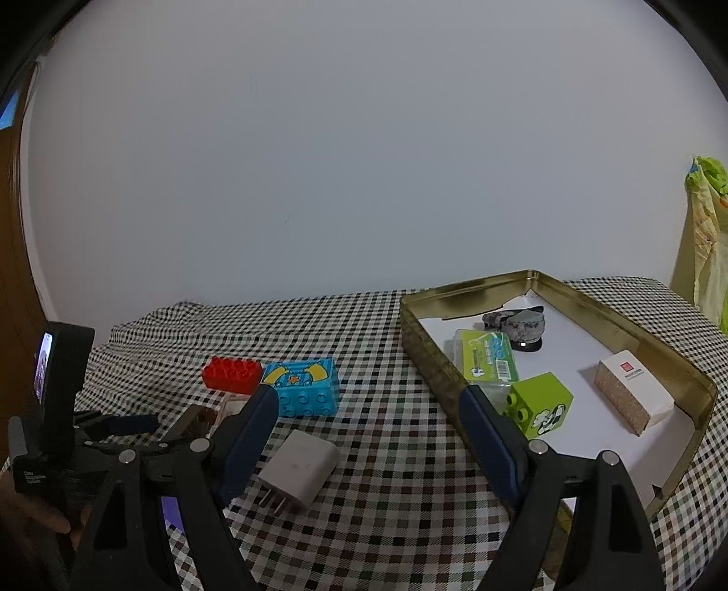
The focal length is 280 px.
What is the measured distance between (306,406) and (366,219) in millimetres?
318

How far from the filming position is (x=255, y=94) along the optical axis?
340 millimetres

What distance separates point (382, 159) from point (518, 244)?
25.6 centimetres

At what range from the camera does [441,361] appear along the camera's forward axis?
18.8cm

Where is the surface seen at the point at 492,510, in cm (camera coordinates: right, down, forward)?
(7.0, 11.3, 11.7)

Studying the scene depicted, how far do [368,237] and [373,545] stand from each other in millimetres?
412

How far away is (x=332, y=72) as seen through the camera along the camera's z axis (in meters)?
0.31

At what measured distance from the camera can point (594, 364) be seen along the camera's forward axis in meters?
0.20

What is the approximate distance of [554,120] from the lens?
28.8 centimetres

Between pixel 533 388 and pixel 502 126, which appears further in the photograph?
pixel 502 126

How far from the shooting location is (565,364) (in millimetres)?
209

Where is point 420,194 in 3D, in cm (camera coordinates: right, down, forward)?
(7.9, -17.6, 39.7)

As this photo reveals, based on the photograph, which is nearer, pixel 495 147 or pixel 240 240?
pixel 495 147

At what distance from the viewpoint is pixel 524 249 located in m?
0.40

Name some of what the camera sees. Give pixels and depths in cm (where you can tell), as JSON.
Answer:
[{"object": "gold tin tray", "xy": [683, 382]}, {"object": "green cube", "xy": [544, 405], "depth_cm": 13.9}, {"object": "white block", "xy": [633, 396]}, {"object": "plain pale wall", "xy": [364, 159], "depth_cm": 38.4}, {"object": "green packet", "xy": [487, 355], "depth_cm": 19.7}]

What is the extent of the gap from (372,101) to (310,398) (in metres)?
0.41

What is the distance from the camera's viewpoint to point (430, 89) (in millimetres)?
310

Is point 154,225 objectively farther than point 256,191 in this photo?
Yes
